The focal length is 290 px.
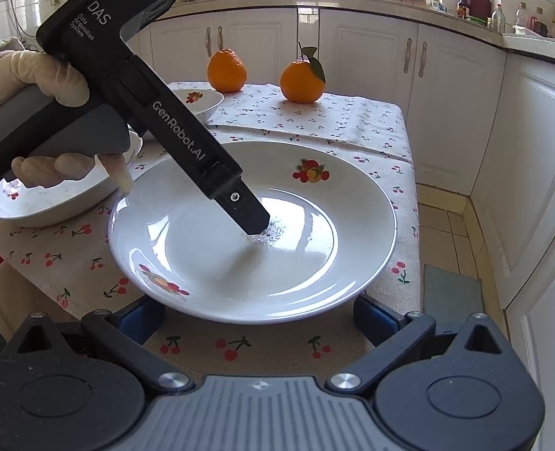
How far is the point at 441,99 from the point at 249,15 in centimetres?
84.5

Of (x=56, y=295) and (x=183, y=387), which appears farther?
(x=56, y=295)

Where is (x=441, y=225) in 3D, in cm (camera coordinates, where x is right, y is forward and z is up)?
(71.3, 112.6, 0.3)

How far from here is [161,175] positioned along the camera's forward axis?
21.4 centimetres

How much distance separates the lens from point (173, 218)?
204 millimetres

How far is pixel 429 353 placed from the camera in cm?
7.9

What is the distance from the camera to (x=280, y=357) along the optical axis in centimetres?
13.2

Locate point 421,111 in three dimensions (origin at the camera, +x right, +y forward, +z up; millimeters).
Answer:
(580, 1006, 453)

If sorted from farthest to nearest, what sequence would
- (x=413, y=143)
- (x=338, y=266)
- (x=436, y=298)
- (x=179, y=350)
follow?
(x=413, y=143) > (x=436, y=298) > (x=338, y=266) > (x=179, y=350)

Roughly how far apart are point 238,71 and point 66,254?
48.7 cm

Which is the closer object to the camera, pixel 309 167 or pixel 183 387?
pixel 183 387

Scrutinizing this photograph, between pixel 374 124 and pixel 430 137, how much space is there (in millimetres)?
811

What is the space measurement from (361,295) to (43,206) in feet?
0.959

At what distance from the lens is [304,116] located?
43.1 centimetres

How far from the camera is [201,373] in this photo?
0.401 feet

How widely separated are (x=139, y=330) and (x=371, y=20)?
1.183 m

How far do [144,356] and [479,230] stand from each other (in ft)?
4.040

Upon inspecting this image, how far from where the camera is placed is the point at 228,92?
1.809ft

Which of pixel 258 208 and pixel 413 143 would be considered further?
pixel 413 143

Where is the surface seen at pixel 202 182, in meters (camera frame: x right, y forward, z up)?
(-0.037, 0.140, 0.022)

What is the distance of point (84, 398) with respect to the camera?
0.135ft

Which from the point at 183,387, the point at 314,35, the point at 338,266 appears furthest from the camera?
the point at 314,35

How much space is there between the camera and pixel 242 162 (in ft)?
0.817
